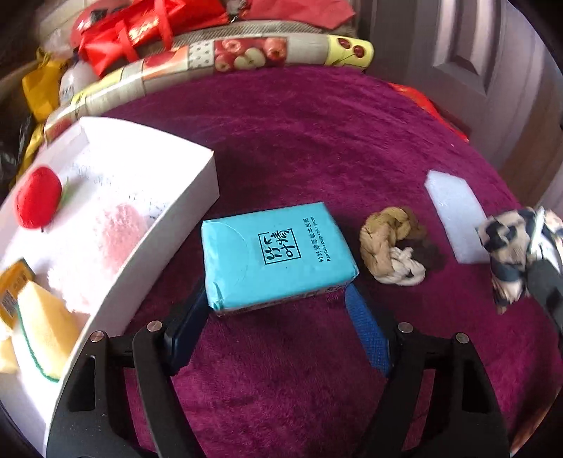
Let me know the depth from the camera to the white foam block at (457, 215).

13.5 cm

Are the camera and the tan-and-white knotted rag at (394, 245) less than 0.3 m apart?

yes

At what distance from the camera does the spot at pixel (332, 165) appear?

18.6 cm

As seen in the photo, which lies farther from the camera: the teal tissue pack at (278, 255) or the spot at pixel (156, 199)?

the spot at pixel (156, 199)

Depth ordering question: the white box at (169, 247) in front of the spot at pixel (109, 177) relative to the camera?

yes

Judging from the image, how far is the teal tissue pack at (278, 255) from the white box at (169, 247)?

6.9 cm

